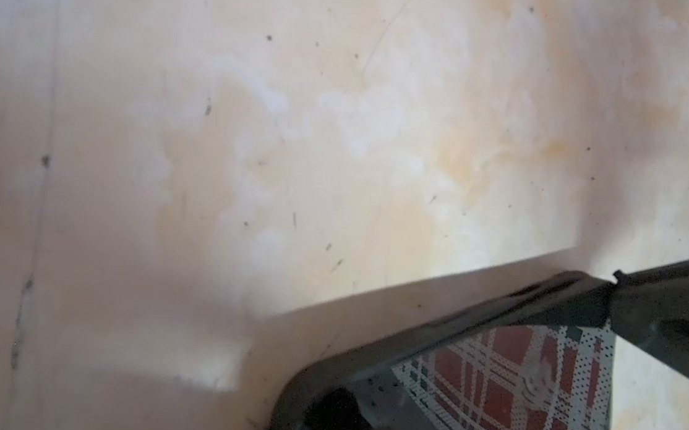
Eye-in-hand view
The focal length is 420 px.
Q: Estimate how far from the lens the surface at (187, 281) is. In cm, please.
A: 8.6 centimetres
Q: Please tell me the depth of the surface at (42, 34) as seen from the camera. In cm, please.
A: 7.0 centimetres
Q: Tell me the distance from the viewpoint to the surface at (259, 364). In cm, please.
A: 9.6 centimetres
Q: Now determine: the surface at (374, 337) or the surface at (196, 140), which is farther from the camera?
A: The surface at (374, 337)
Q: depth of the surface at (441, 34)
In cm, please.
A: 12.7 centimetres
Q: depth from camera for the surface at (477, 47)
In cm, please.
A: 13.6 centimetres
